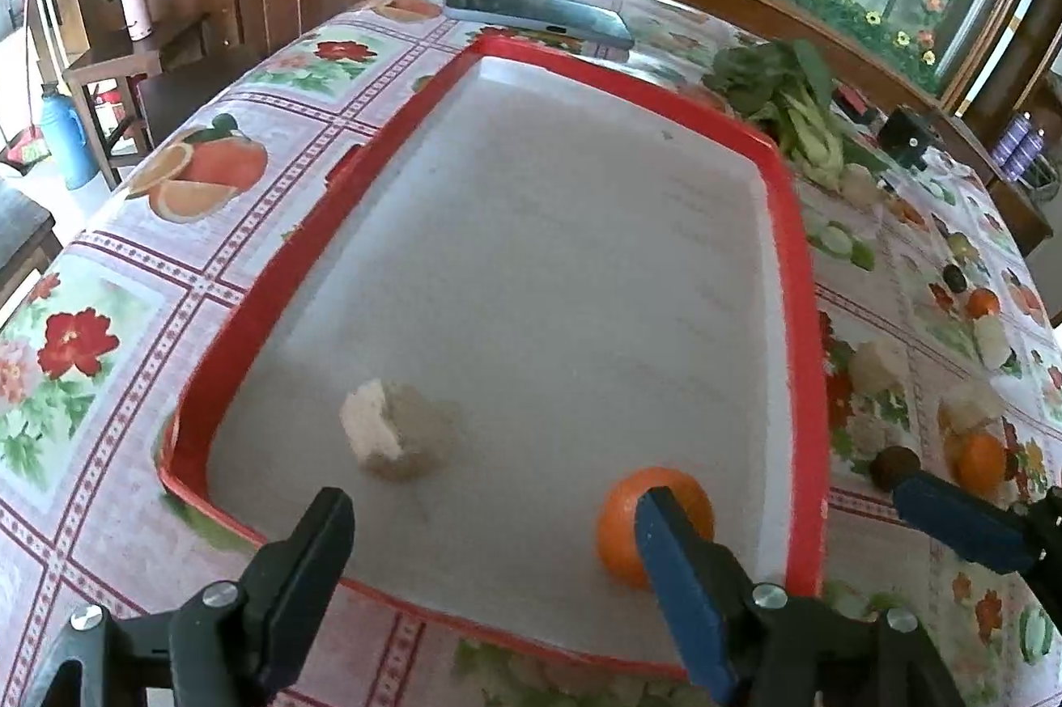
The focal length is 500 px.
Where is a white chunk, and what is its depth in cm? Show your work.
Pixel: (399, 436)
Edges: (351, 448), (437, 408)
Span in pixels = √((437 - 351)² + (448 - 408)²) = 95 px
Actual span ≈ 2.7 cm
Depth = focal length · actual span / span in pixels = 500 · 2.7 / 95 = 14.2 cm
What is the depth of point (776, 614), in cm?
6.7
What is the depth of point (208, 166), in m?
0.198
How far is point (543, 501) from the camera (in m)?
0.153
